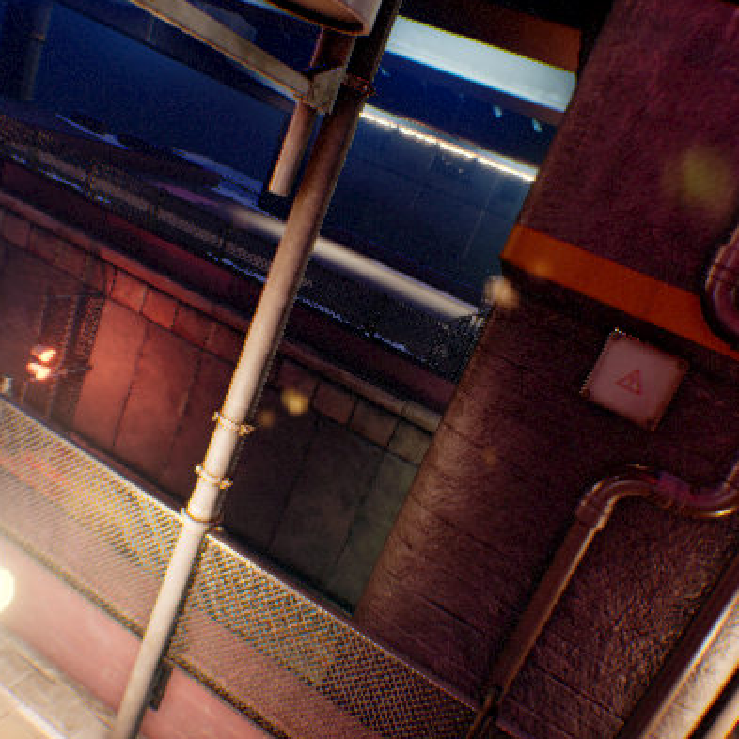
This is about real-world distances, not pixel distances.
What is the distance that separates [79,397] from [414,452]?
1117cm

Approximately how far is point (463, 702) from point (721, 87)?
14.9 feet

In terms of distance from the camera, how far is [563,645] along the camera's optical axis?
532 cm

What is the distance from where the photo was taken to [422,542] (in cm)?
569

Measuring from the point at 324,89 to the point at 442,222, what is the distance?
45.4m

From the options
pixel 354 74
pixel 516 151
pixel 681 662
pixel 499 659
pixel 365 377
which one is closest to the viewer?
pixel 354 74

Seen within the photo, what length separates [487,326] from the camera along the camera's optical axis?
5.25 m

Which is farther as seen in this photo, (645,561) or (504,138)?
(504,138)

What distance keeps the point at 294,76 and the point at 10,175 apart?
2042 centimetres

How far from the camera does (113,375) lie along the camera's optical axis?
18.8m

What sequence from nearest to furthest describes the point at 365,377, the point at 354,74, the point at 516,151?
the point at 354,74 < the point at 365,377 < the point at 516,151

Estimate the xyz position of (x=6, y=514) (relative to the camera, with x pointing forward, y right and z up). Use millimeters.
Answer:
(5623, -3310, -1312)

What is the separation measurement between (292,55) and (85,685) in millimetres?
27884

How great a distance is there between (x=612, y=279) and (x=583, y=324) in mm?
419

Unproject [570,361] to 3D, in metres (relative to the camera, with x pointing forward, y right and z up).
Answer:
(4.92, 1.67, 0.07)

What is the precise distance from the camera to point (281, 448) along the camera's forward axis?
1689 cm

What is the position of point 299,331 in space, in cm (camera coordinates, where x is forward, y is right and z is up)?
(1631, -186, 105)

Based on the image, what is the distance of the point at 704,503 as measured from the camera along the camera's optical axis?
4.42 meters

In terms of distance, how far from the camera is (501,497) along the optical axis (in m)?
5.32

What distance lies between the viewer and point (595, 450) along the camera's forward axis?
16.3ft

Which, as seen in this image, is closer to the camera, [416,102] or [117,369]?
[117,369]

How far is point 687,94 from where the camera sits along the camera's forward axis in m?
4.28

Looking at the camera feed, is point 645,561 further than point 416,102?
No
